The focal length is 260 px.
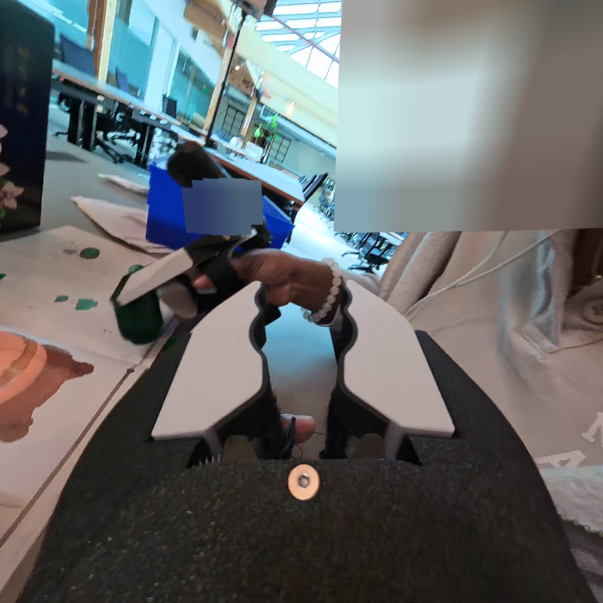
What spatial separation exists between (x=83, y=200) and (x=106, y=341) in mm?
320

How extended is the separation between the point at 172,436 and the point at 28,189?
34.7 centimetres

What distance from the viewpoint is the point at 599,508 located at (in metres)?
0.13

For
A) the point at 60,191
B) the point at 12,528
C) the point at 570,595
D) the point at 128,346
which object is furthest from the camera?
the point at 60,191

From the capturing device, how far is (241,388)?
0.07 m

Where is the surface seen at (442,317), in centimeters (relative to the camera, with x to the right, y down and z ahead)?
(15.1, 1.7, 27.6)

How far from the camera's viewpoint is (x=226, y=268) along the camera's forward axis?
0.733 feet

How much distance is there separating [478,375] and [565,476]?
0.08m

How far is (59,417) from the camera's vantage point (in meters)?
0.14

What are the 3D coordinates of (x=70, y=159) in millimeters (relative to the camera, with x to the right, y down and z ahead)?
(-483, -297, 552)

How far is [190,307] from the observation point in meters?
0.23

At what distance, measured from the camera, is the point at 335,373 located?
0.32m

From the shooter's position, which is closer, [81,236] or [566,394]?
[566,394]

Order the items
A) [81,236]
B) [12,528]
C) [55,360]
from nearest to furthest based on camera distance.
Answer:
1. [12,528]
2. [55,360]
3. [81,236]

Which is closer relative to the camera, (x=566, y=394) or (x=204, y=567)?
(x=204, y=567)

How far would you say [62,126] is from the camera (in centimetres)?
322.2

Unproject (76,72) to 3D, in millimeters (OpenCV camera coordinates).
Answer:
(-1895, -1930, 2217)

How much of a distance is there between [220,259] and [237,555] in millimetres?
205

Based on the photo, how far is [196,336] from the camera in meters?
0.09

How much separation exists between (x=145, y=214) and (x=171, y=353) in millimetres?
471

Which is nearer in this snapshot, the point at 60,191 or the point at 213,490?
the point at 213,490

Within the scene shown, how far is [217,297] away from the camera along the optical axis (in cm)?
23.4

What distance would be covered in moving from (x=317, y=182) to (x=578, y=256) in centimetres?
220.1
